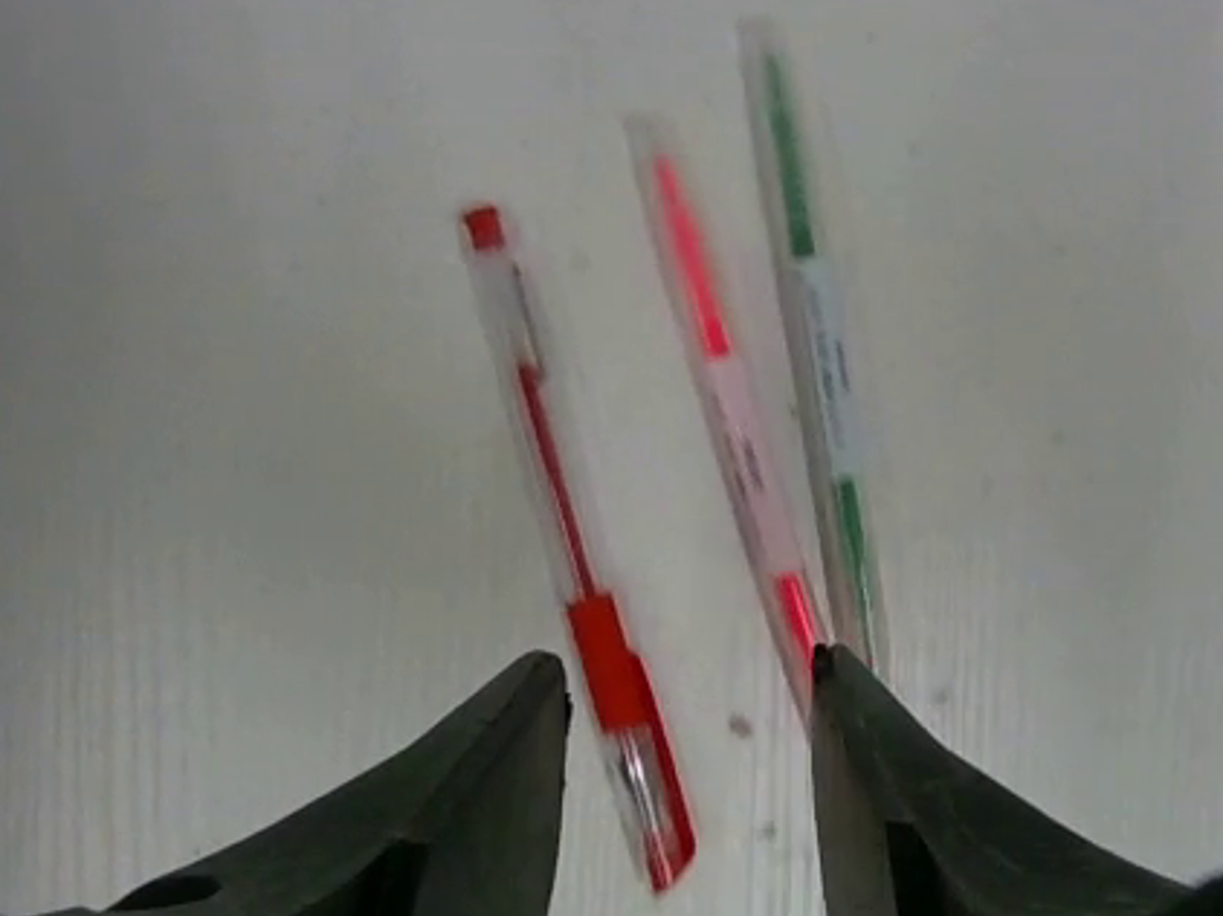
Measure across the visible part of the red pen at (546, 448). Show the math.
Actual span ≈ 15.0 cm
Endpoints: (474, 207), (676, 878)
Span in the image = √((676 − 474)² + (878 − 207)²) = 701 px
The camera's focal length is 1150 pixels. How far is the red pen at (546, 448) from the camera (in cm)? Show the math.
Depth = focal length × actual span / span in the image = 1150 × 15.0 / 701 = 24.6 cm
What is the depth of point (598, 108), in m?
0.247
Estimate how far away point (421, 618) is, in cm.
24.2
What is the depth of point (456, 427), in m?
0.243
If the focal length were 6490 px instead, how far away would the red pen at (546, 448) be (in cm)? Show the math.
Depth = focal length × actual span / span in the image = 6490 × 15.0 / 701 = 138.9 cm
